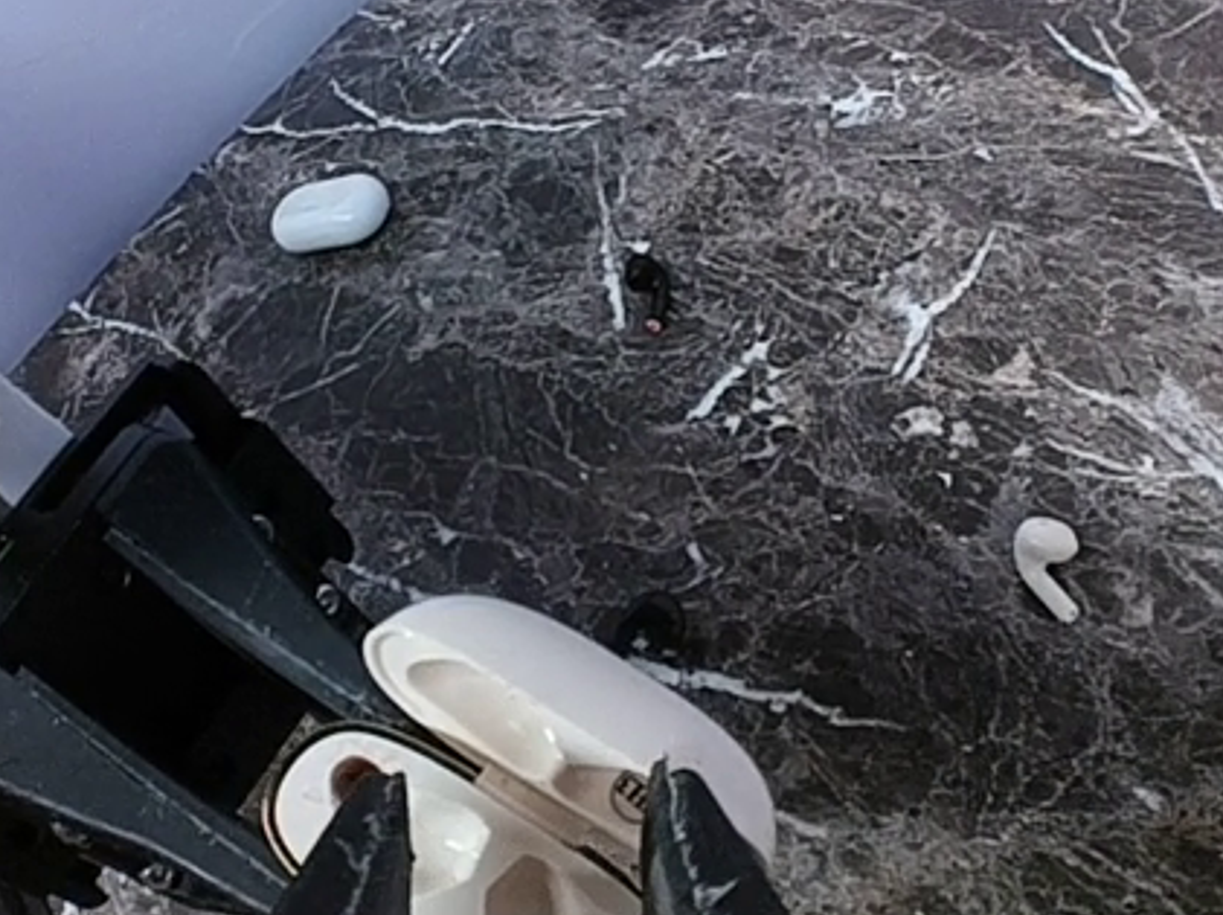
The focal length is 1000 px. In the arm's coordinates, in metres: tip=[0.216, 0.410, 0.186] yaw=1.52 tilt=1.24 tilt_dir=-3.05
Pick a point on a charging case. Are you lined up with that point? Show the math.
Charging case: pixel (527, 823)
Spot straight below the gripper: (574, 842)
Error right in the picture ≈ -0.005 m
Error up in the picture ≈ 0.003 m
Picture right, in the arm's axes = (cos(yaw), sin(yaw)) = (cos(1.52), sin(1.52)) = (0.051, 0.999)
Picture up, in the arm's axes = (-sin(yaw), cos(yaw)) = (-0.999, 0.051)
Move = error right · picture right + error up · picture up = -0.005 · (0.051, 0.999) + 0.003 · (-0.999, 0.051) = (-0.003, -0.005) m
Target = tip + move = (0.216, 0.410) + (-0.003, -0.005) = (0.213, 0.405) m
Length of the move = √((-0.003)² + (-0.005)²) = 0.006 m
Lined up (within 0.02 m)? 0.006 < 0.02, so yes
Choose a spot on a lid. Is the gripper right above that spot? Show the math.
Lid: pixel (506, 684)
Spot straight below the gripper: (574, 842)
Error right in the picture ≈ -0.002 m
Error up in the picture ≈ 0.015 m
Picture right, in the arm's axes = (cos(yaw), sin(yaw)) = (cos(1.52), sin(1.52)) = (0.051, 0.999)
Picture up, in the arm's axes = (-sin(yaw), cos(yaw)) = (-0.999, 0.051)
Move = error right · picture right + error up · picture up = -0.002 · (0.051, 0.999) + 0.015 · (-0.999, 0.051) = (-0.015, -0.001) m
Target = tip + move = (0.216, 0.410) + (-0.015, -0.001) = (0.201, 0.409) m
Length of the move = √((-0.015)² + (-0.001)²) = 0.015 m
Lined up (within 0.02 m)? 0.015 < 0.02, so yes
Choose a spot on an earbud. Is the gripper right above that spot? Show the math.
Earbud: pixel (1044, 541)
Spot straight below the gripper: (574, 842)
Error right in the picture ≈ 0.083 m
Error up in the picture ≈ 0.096 m
Picture right, in the arm's axes = (cos(yaw), sin(yaw)) = (cos(1.52), sin(1.52)) = (0.051, 0.999)
Picture up, in the arm's axes = (-sin(yaw), cos(yaw)) = (-0.999, 0.051)
Move = error right · picture right + error up · picture up = 0.083 · (0.051, 0.999) + 0.096 · (-0.999, 0.051) = (-0.092, 0.088) m
Target = tip + move = (0.216, 0.410) + (-0.092, 0.088) = (0.124, 0.498) m
Length of the move = √((-0.092)² + 0.088²) = 0.127 m
Lined up (within 0.02 m)? 0.127 ≥ 0.02, so no
